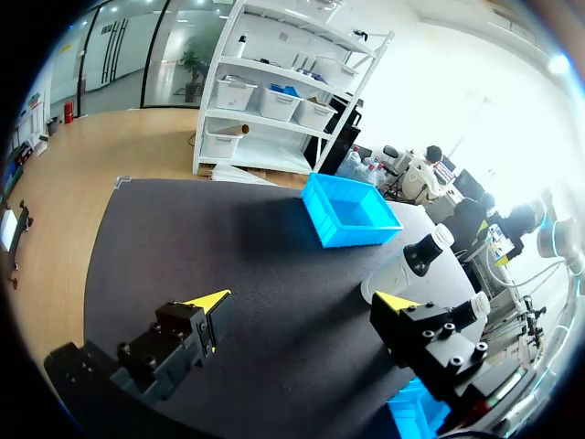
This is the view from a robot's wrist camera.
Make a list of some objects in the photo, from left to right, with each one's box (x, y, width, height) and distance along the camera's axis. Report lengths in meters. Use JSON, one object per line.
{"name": "white metal shelf", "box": [200, 136, 113, 39], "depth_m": 1.611}
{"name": "white plastic bin", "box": [202, 127, 41, 31], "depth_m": 1.311}
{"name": "white metal shelf", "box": [206, 98, 125, 42], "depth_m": 1.179}
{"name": "cardboard tube", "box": [213, 124, 37, 11], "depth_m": 1.287}
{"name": "white plastic bin", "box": [217, 79, 41, 32], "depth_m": 1.042}
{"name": "white metal shelf", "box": [219, 56, 133, 45], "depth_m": 1.042}
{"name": "white plastic bin", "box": [259, 86, 44, 36], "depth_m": 1.192}
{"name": "white plastic bin", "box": [293, 100, 44, 31], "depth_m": 1.330}
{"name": "blue plastic bin", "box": [302, 173, 101, 75], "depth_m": 0.514}
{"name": "white plastic bin", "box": [313, 57, 45, 34], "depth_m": 1.104}
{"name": "clear bottle", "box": [335, 146, 26, 32], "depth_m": 1.922}
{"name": "clear bottle", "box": [360, 224, 94, 81], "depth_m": 0.272}
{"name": "office chair", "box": [382, 145, 20, 55], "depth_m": 2.198}

